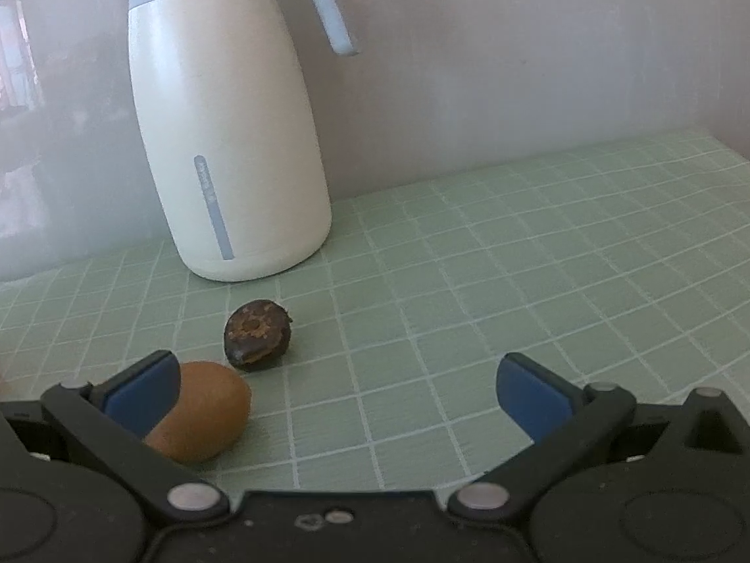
Query: What 3D move in camera directions (left/right, up/down, forward/back) takes the white thermos jug @ <219, 102> to the position of the dark round fruit @ <256, 332>?
[A] 1.3 in to the right, 5.5 in down and 1.4 in back
[B] 1.3 in to the left, 5.5 in up and 1.4 in back
[C] 1.3 in to the right, 5.5 in up and 1.4 in back
[D] 1.3 in to the left, 5.5 in down and 1.4 in back
Result: A
Query: Assuming the brown kiwi @ <206, 418> stays put, should the dark round fruit @ <256, 332> be carried down or up in the picture to reach it?
[A] up
[B] down
Result: B
Query: I'm curious, is the dark round fruit @ <256, 332> narrower than 1 in?
[A] Yes
[B] No
Result: B
Query: quick depth q: does the brown kiwi @ <206, 418> need to go farther from the cam or closer to the cam to get to the white thermos jug @ <219, 102>?
[A] closer
[B] farther
Result: B
Query: Should the brown kiwi @ <206, 418> be moved right or left so that it lands in the horizontal middle of the photo?
[A] right
[B] left
Result: A
